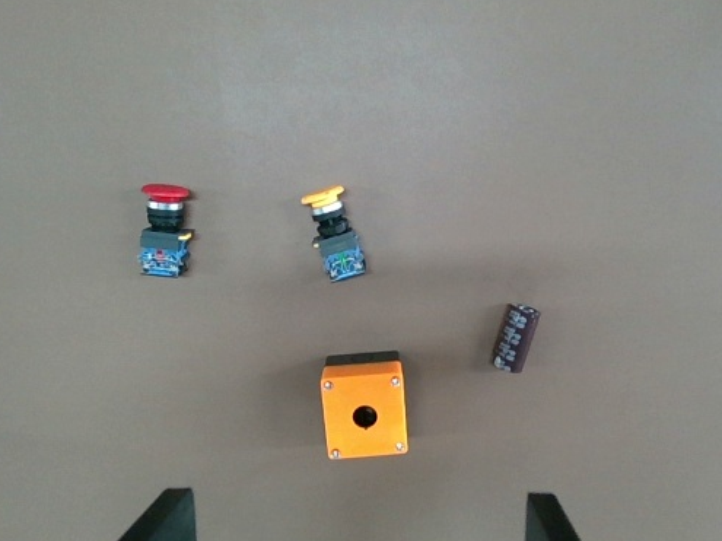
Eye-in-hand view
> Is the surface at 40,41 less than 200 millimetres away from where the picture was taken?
no
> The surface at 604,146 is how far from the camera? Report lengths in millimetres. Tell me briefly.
It's 507 millimetres away.
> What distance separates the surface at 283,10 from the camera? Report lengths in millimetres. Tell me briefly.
Roughly 493 millimetres from the viewpoint.
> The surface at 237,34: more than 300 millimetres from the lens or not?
yes
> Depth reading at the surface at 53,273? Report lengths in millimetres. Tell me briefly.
About 539 millimetres from the camera.
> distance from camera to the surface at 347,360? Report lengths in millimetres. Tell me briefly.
Approximately 527 millimetres.
